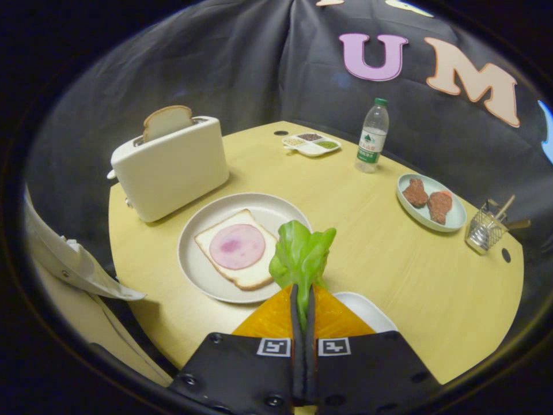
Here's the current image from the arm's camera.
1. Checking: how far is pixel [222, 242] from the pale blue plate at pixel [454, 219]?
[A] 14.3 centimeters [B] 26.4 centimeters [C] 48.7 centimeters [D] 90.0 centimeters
C
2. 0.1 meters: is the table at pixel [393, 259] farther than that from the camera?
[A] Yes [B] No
A
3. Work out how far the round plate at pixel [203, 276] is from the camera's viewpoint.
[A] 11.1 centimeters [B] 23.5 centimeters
B
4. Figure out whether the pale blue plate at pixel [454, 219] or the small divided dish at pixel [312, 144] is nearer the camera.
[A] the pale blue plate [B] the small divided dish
A
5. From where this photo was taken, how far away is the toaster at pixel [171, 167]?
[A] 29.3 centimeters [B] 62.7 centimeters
A
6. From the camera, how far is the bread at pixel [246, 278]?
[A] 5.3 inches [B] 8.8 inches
B
